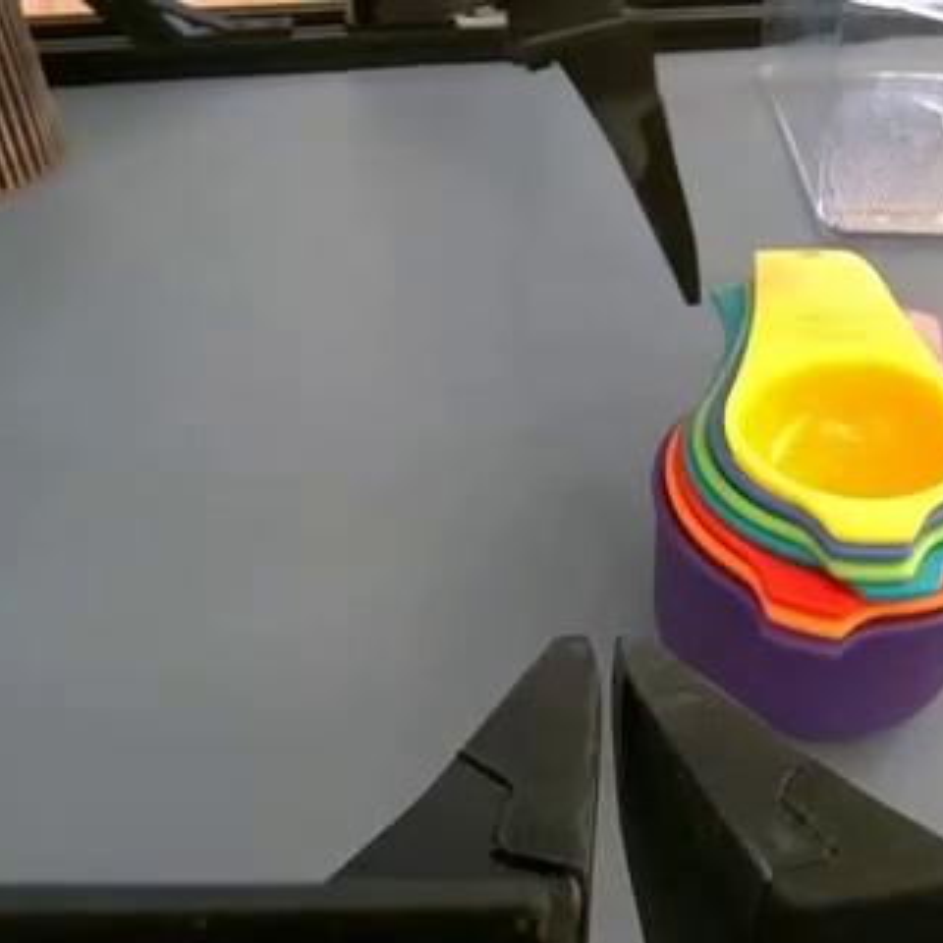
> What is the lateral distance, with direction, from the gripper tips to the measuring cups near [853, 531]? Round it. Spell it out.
five centimetres to the right
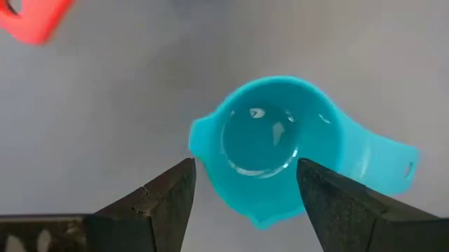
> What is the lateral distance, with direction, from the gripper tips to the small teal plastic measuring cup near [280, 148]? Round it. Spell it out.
three centimetres to the right
